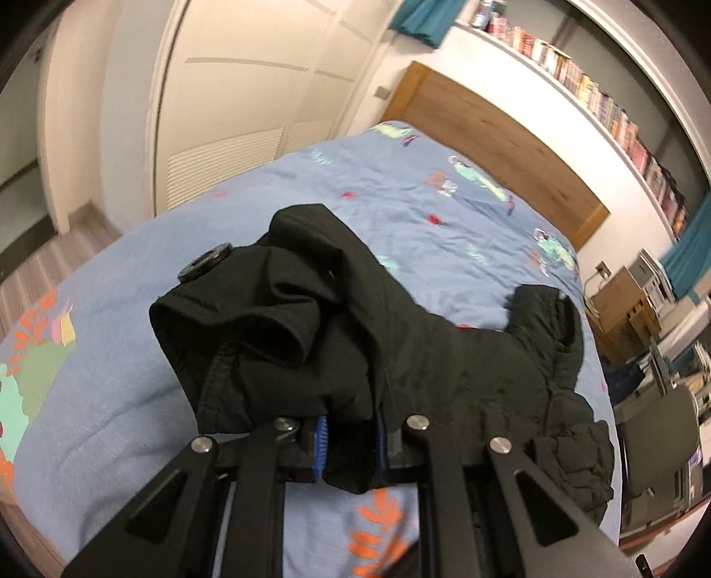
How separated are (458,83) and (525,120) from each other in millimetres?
437

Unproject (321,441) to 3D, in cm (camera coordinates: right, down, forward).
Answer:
(-0.9, 4.3, 7.4)

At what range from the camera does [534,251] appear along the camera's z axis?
3.231 ft

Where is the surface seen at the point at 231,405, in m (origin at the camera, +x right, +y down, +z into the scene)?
(-0.042, 0.037, 0.084)

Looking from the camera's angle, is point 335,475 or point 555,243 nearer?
point 335,475

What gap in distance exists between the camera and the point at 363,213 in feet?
1.775

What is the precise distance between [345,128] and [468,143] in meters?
0.783

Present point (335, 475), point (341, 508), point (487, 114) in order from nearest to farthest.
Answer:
point (335, 475) < point (341, 508) < point (487, 114)

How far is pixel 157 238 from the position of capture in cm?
27.8

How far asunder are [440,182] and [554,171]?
0.950m

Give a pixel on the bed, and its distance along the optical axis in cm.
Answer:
(355,199), 56.9 cm

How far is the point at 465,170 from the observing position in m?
1.018

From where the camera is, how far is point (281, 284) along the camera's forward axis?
0.091m

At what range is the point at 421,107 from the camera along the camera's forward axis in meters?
1.264

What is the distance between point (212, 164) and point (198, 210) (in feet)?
2.054

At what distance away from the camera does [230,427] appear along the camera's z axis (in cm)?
8.5

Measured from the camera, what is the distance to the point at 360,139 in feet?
2.964

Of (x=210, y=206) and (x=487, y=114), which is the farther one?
(x=487, y=114)
